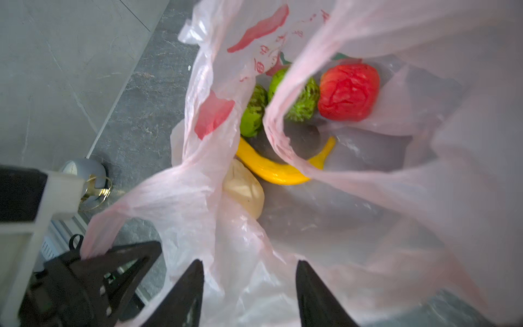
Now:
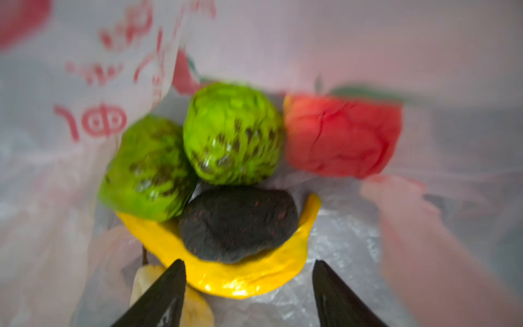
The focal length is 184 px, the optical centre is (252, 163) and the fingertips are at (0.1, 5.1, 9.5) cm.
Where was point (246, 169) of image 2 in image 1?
[295, 109]
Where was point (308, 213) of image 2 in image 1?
[328, 144]
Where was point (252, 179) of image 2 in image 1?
[298, 118]
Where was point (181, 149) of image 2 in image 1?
[265, 95]
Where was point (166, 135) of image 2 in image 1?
[261, 88]
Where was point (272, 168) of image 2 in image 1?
[310, 113]
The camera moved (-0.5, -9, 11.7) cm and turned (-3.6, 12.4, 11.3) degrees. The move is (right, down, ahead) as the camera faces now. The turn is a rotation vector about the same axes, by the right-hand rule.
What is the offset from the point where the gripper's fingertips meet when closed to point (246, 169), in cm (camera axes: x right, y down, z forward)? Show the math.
Same point in image 1: (295, 109)
Lens distortion: small, but non-square pixels can throw off triangulation
Depth by eye ≈ 11.7 cm
Right of the camera = (x − centre x) × depth / focal length = (246 − 252) × 11.7 / 184 = -0.4 cm
Down from the camera = (y − centre y) × depth / focal length = (169 − 163) × 11.7 / 184 = 0.4 cm
From the fingertips = (right, down, depth) − fingertips = (-0.4, 0.4, 11.7) − (0.1, 5.1, 9.5) = (-0.5, -4.7, 2.2) cm
Would closing now pinch that exact spot? no
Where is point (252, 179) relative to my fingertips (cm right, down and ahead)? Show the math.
Same point in image 1: (298, 118)
Lens distortion: small
Corrected for the turn = (298, 118) rotated by (3.6, -12.4, -11.3) degrees = (247, 103)
Disparity in y = 103 − 179 = -76 px
Pixels from centre = 103 − 163 = -60 px
Depth = (focal length × move down − pixels from centre × move ahead) / disparity = (184 × (-9) − (-60) × 11.7) / (-76) = (-1656 − (-702)) / (-76) = -954 / (-76) = 12.6 cm
Right of the camera = (x − centre x) × depth / focal length = (252 − 252) × 12.6 / 184 = 0.0 cm
Down from the camera = (y − centre y) × depth / focal length = (179 − 163) × 12.6 / 184 = 1.1 cm
From the fingertips = (right, down, depth) − fingertips = (0.0, 1.1, 12.6) − (0.1, 5.1, 9.5) = (-0.1, -4.0, 3.1) cm
Would closing now pinch that exact spot? no
